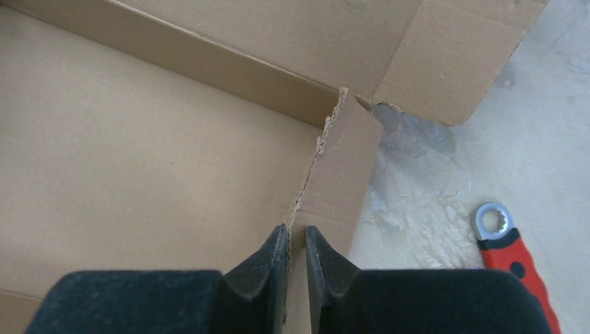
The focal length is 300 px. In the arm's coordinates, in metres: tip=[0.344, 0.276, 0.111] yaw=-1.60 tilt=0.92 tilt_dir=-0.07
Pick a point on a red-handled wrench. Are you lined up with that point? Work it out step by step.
Red-handled wrench: at (506, 257)
Spot straight below the gripper: (291, 216)
Error right in the picture ≈ 0.171 m
Error up in the picture ≈ -0.032 m
Picture right, in the arm's axes = (cos(yaw), sin(yaw)) = (cos(-1.60), sin(-1.60)) = (-0.029, -1.000)
Picture up, in the arm's axes = (-sin(yaw), cos(yaw)) = (1.000, -0.029)
Move = error right · picture right + error up · picture up = 0.171 · (-0.029, -1.000) + (-0.032) · (1.000, -0.029) = (-0.037, -0.170) m
New position = tip + move = (0.344, 0.276) + (-0.037, -0.170) = (0.307, 0.106) m
Length of the move = √((-0.037)² + (-0.170)²) = 0.174 m
Lined up (within 0.02 m)? 0.174 ≥ 0.02, so no
